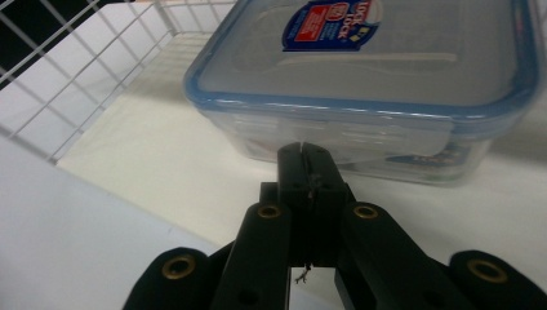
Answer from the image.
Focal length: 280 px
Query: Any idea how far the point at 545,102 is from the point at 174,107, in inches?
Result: Looks like 8 inches.
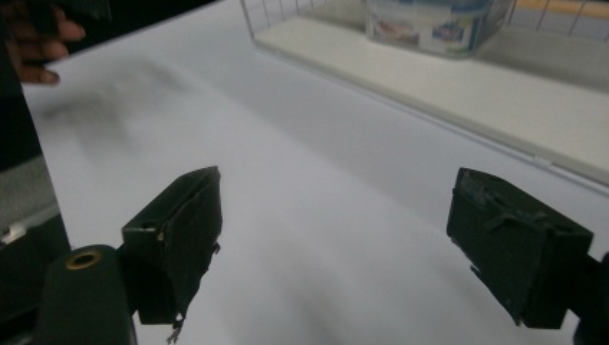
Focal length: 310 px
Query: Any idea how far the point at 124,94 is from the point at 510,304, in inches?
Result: Looks like 16 inches.
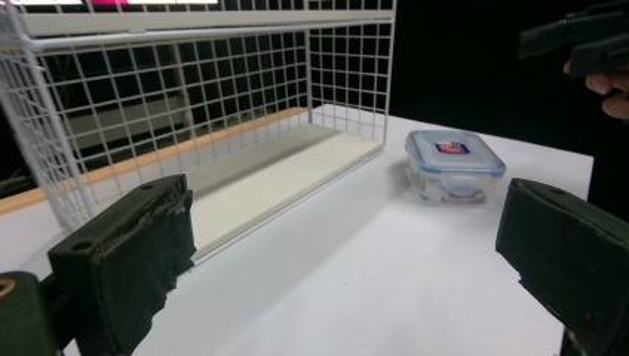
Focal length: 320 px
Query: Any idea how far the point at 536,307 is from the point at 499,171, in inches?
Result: Looks like 6 inches.
